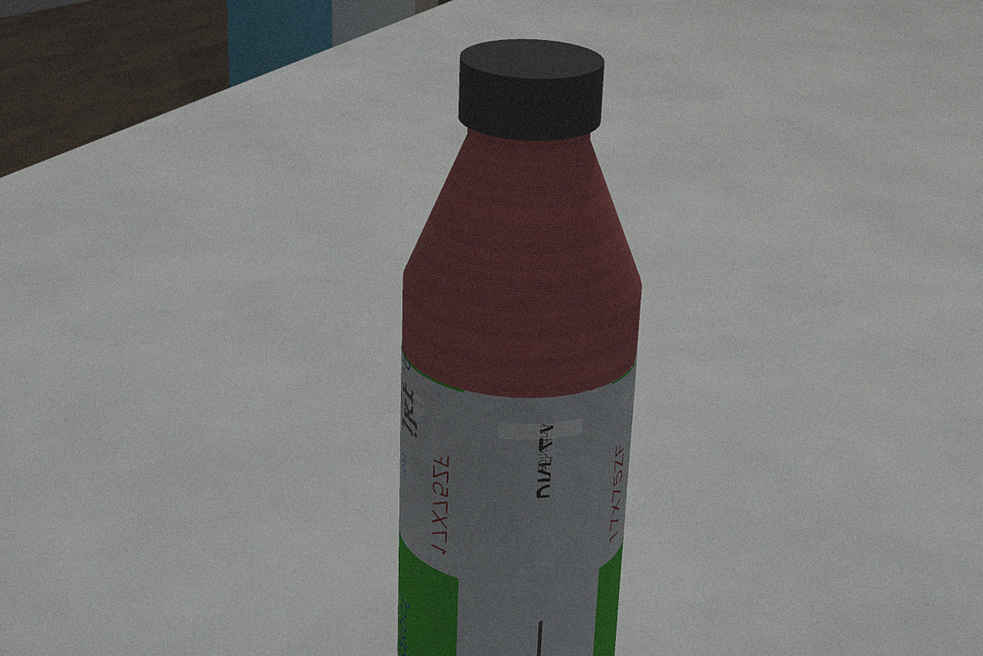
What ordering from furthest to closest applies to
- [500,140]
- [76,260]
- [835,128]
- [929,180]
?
[835,128], [929,180], [76,260], [500,140]

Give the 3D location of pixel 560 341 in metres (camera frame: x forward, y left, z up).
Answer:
(0.358, -0.014, -0.003)

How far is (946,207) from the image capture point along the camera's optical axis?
75.9 centimetres

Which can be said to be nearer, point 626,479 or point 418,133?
point 626,479

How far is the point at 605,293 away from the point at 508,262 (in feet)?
0.073

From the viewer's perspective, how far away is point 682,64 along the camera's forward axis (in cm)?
95.5

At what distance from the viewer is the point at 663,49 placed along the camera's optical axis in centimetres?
98.1

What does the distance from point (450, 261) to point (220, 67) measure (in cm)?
336.0

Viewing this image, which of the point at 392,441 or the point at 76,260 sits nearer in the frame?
the point at 392,441

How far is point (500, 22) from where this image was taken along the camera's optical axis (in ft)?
3.357

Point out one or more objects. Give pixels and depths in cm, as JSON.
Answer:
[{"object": "bottle", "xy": [517, 373], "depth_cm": 36.0}]

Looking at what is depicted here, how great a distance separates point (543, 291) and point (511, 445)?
0.035 m

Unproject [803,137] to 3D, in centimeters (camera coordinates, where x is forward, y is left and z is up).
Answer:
(84.3, -15.2, 9.3)

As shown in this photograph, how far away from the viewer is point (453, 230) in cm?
36.1

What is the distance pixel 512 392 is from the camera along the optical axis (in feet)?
1.186

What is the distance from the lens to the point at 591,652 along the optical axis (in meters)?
0.398

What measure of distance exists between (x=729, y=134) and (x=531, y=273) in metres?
0.507

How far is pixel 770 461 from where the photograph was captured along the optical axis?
0.543 metres
